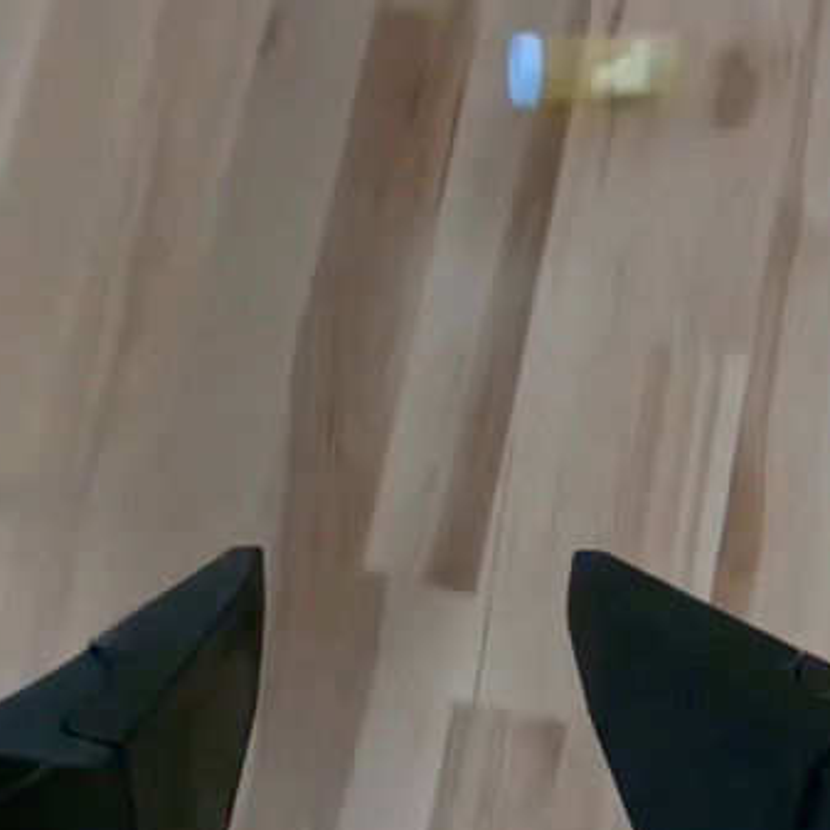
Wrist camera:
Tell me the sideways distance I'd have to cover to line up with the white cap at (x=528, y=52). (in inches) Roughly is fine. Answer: Probably 2 in to the right.
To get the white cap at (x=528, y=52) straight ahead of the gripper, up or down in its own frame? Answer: It's up.
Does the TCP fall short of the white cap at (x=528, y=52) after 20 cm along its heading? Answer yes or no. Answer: yes
